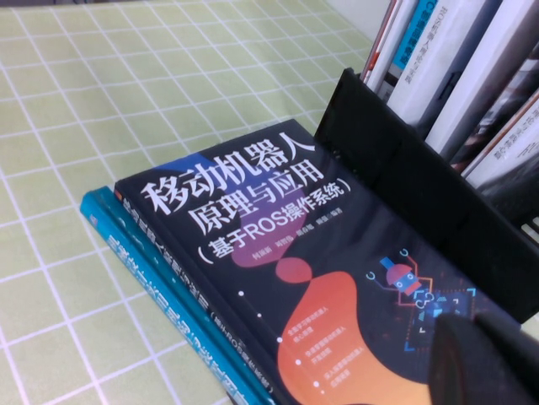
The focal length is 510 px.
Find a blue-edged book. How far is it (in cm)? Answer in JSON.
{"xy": [152, 270], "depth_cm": 32.9}
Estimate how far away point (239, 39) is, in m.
0.656
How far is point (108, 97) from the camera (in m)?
0.512
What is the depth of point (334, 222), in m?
0.376
